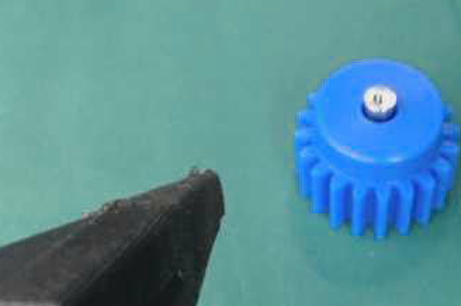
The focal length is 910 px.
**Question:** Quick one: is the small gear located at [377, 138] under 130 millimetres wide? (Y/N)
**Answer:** Y

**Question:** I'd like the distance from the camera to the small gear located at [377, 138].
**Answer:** Somewhere near 334 millimetres.

